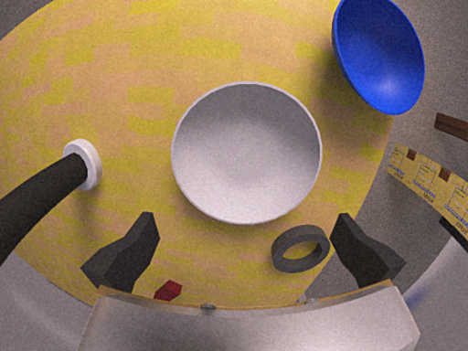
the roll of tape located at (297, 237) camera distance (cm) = 27.0
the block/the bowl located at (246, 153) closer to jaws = bowl
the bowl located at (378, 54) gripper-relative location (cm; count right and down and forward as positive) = 19.9, -15.6, 14.6
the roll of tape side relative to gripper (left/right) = right
